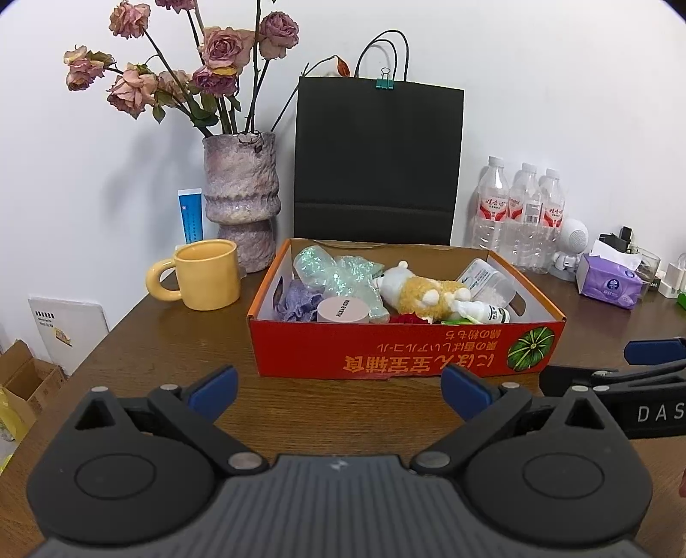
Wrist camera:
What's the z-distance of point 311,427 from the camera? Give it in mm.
255 mm.
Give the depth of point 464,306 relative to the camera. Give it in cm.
35.5 cm.
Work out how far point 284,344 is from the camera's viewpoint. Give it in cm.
28.7 cm.
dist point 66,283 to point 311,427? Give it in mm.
899 mm.
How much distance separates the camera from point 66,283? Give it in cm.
68.4 cm.
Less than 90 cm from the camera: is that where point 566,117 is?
Yes.
